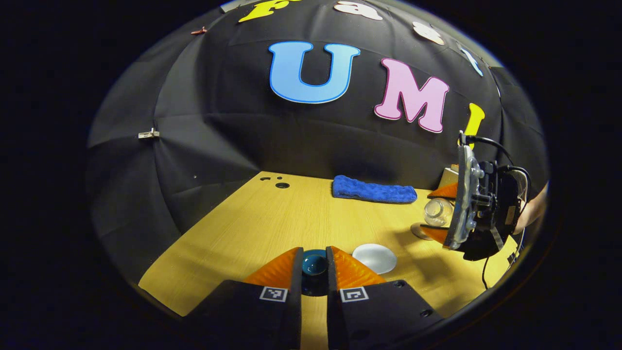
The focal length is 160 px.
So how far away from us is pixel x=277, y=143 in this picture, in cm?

60.2 cm

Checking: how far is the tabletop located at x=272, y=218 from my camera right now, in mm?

377 mm

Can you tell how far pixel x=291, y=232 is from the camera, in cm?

33.6 cm

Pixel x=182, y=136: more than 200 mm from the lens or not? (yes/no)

yes

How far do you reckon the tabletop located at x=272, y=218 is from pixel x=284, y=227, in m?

0.047 m

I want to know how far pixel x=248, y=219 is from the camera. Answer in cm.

35.7 cm

